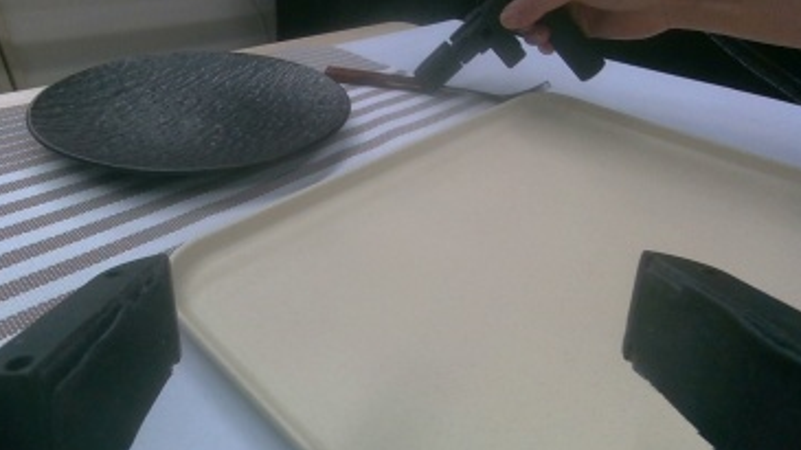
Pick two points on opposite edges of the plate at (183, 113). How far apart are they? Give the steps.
Physical size ≈ 20.2 cm
Opposite edges: (29, 111), (347, 111)
Apparent size = 347 - 29 = 318 px
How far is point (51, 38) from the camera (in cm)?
129.2
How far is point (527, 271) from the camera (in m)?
0.24
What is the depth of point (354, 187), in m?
0.28
